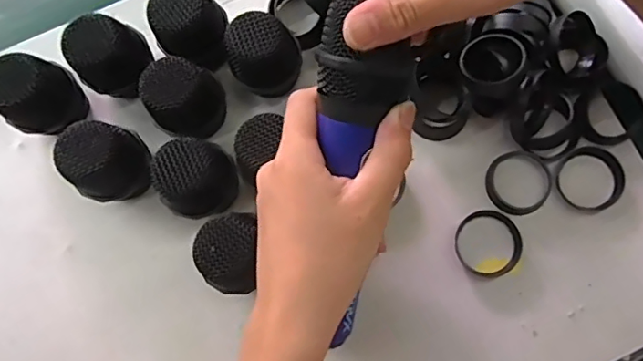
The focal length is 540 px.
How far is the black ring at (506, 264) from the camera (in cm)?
35.7
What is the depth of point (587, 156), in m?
0.360
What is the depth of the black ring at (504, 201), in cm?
36.7
